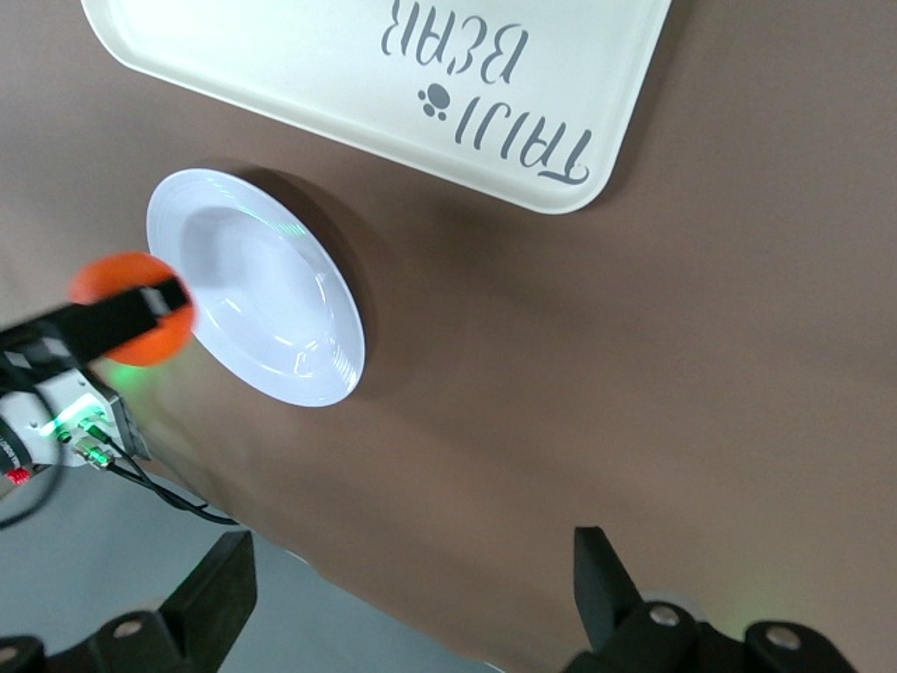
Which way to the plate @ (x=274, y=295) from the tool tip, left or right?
Left
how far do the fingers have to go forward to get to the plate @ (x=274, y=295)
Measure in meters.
0.313 meters
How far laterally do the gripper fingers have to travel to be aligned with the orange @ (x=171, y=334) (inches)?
Left: 6.5 inches
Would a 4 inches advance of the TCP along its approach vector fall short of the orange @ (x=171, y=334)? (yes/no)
Yes
